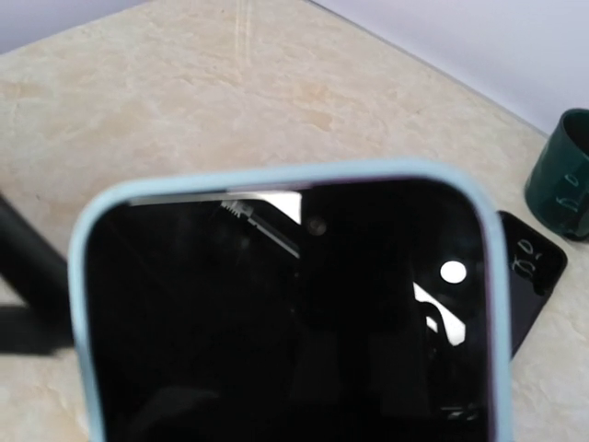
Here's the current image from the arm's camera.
Q1. Camera-to-point (551, 242) range?
Options: 527 millimeters | 363 millimeters
A1. 363 millimeters

Q2. Camera-to-point (300, 182) range?
Options: 27 millimeters | 74 millimeters | 53 millimeters | 37 millimeters
A2. 74 millimeters

Q3. Camera-to-point (163, 133) range?
Options: 420 millimeters | 1407 millimeters | 769 millimeters
A3. 420 millimeters

Q4. Camera-to-point (291, 276) range?
Options: 143 millimeters | 75 millimeters
A4. 75 millimeters

Q5. Camera-to-point (112, 35) range?
Options: 807 millimeters | 533 millimeters | 352 millimeters
A5. 533 millimeters

Q6. Camera-to-point (168, 375) range?
Options: 121 millimeters | 188 millimeters | 78 millimeters
A6. 78 millimeters

Q7. depth of point (263, 188)
Options: 105 millimeters | 149 millimeters | 74 millimeters | 212 millimeters
A7. 74 millimeters

